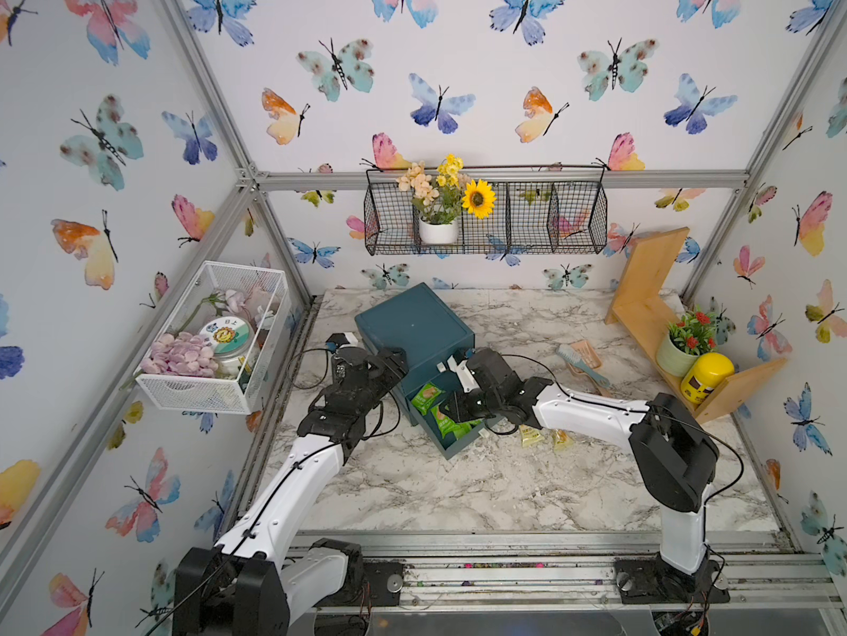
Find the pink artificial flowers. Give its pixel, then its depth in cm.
(186, 354), 60.6 cm
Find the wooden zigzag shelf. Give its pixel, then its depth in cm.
(637, 305), 110.2 cm
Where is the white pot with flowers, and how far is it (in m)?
(445, 231), 0.942 m
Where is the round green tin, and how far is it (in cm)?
(226, 335), 66.7 cm
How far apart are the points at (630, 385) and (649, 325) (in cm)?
17.2
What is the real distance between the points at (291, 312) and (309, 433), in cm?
74.2
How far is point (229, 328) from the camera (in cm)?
67.6
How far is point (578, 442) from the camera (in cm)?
93.6
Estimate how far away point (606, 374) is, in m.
1.05
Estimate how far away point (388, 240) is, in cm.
100.6
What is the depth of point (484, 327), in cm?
115.5
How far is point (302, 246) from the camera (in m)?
1.12
